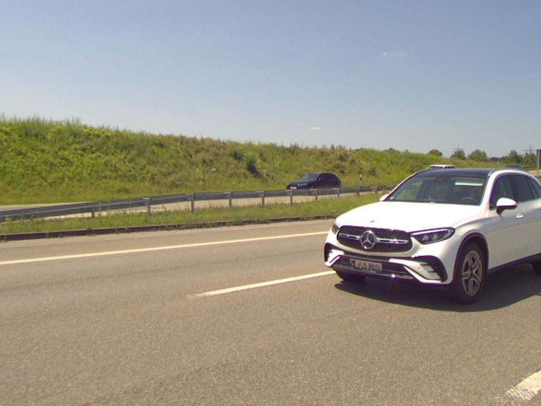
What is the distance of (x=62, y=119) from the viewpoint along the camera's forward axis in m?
33.6

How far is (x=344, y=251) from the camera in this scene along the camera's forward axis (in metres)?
7.41

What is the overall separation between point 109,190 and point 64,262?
2071 cm

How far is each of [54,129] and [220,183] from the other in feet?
38.2

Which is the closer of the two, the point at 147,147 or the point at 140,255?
the point at 140,255

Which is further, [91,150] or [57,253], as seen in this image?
[91,150]

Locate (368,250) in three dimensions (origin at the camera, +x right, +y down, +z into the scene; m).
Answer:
(1.29, 0.61, 6.95)

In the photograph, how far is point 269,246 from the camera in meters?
11.0

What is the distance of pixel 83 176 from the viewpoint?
1121 inches

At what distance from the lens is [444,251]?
618cm

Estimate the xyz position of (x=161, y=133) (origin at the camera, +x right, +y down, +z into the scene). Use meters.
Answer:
(-8.64, -5.27, 39.29)

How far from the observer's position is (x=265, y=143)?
4712cm

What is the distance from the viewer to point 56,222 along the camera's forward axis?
1433 cm

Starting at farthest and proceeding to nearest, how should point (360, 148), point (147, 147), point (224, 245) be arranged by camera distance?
point (360, 148) → point (147, 147) → point (224, 245)

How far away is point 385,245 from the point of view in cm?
656

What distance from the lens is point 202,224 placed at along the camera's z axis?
1461 cm

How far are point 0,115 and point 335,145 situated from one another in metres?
35.2

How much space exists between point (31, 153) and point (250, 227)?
18.5m

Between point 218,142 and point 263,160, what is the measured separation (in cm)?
439

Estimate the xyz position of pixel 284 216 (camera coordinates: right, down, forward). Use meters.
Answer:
(0.45, 0.44, 17.39)

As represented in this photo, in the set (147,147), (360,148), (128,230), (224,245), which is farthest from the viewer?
(360,148)

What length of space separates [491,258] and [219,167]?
3174cm

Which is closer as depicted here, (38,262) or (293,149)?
(38,262)
